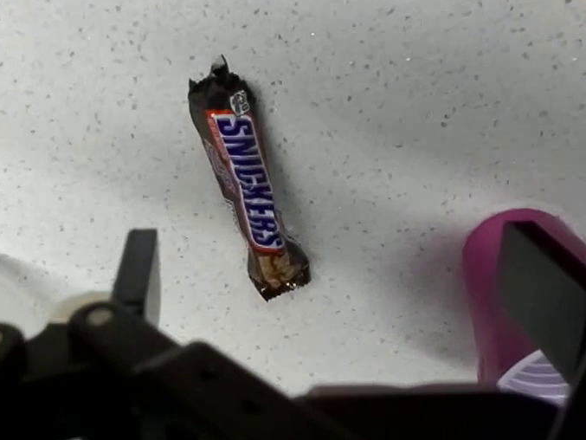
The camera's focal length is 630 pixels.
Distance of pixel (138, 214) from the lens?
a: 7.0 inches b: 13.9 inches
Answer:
b: 13.9 inches
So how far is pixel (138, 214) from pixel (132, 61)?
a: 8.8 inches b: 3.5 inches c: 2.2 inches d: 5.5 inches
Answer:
b: 3.5 inches
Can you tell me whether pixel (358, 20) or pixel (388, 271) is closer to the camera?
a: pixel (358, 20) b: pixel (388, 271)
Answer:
a: pixel (358, 20)
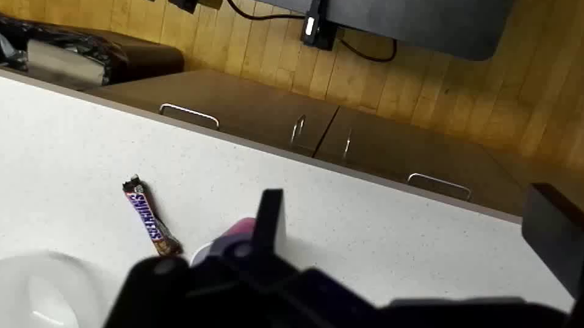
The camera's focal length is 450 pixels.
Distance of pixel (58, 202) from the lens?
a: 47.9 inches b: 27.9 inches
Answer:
b: 27.9 inches
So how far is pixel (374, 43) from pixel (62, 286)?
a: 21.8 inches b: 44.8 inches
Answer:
b: 44.8 inches
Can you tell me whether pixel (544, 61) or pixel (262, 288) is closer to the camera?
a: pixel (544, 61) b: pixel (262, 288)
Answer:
b: pixel (262, 288)
